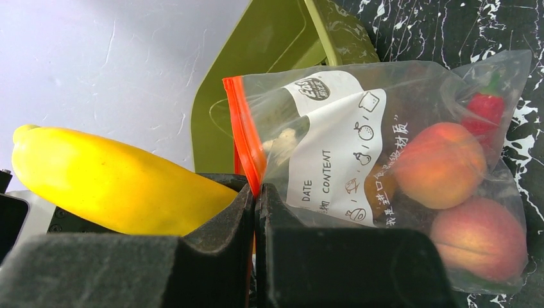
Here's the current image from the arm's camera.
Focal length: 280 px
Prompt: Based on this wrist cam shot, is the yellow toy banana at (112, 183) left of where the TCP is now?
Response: Yes

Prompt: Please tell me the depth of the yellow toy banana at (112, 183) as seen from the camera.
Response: 0.109 m.

